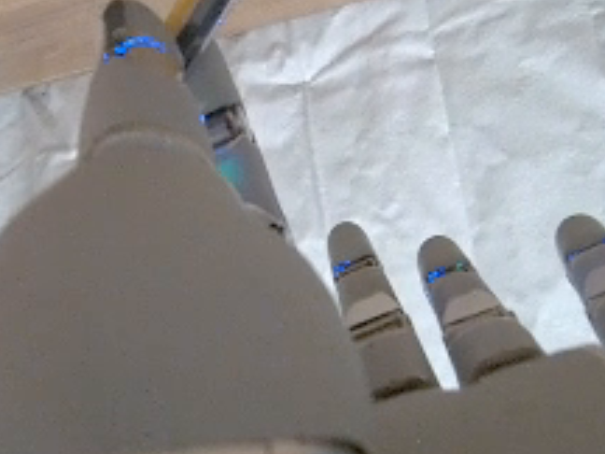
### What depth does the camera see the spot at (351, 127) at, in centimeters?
54.1 centimetres

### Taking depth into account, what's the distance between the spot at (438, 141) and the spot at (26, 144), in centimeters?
43.0 centimetres

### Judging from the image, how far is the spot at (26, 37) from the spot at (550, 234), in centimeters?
44.3 centimetres

